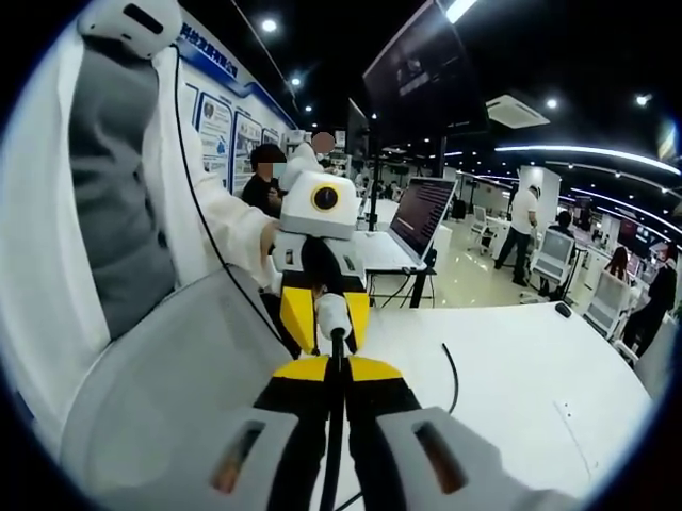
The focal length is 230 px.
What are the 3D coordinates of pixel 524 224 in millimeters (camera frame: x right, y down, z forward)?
(2665, -467, 2425)

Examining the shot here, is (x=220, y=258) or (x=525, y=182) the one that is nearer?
(x=220, y=258)

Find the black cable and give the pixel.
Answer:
(334, 421)

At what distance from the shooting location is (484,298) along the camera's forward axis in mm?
2229

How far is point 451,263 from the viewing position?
10.593 ft

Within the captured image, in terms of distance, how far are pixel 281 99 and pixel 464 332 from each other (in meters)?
4.10

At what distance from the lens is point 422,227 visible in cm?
60.8

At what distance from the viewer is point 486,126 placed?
0.32 m

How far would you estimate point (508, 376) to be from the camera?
14.11 inches

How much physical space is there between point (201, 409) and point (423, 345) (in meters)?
0.48

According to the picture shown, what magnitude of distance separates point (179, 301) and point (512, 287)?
3516mm

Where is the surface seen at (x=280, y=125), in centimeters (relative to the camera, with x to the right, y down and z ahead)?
(-108.9, -236.2, 343.3)

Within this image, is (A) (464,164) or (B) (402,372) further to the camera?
(A) (464,164)

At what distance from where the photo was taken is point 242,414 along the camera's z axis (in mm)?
51

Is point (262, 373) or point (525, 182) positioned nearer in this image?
point (262, 373)

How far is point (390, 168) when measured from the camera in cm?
467.8

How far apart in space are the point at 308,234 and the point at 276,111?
3941mm

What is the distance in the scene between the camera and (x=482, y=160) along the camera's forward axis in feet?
14.38
